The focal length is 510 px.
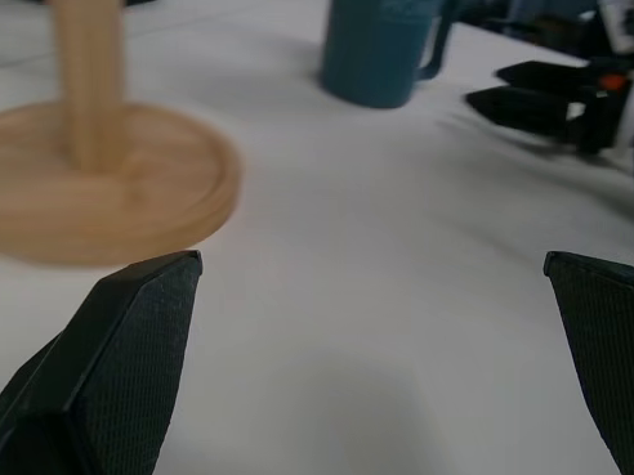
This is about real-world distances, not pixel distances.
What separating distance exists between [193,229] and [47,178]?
65 millimetres

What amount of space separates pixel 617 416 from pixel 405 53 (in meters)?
0.319

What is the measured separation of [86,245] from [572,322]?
166mm

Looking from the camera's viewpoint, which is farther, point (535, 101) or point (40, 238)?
point (535, 101)

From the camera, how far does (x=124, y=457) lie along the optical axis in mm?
68

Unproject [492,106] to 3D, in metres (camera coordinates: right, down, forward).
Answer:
(0.129, -0.097, 0.370)

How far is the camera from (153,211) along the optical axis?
0.210m

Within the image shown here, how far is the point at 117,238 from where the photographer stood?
19.4cm

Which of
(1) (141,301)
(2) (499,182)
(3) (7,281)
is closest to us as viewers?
(1) (141,301)

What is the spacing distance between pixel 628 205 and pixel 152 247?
29.5 cm

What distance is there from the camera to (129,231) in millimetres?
198

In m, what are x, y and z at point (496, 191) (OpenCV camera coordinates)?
(0.109, -0.028, 0.306)

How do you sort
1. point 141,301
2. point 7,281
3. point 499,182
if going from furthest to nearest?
point 499,182 → point 7,281 → point 141,301

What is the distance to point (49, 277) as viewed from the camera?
184 mm

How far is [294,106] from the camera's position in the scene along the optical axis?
347 millimetres

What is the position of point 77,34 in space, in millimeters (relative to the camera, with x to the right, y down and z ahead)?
(-88, -75, 188)

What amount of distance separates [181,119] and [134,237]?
103 millimetres

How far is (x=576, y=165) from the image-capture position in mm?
361

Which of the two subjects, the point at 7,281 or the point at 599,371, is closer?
the point at 599,371

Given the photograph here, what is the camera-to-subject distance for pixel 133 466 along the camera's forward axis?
0.070 meters

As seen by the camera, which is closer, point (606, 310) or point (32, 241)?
point (606, 310)

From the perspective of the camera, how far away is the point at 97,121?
0.209m

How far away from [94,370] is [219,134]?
0.247 m
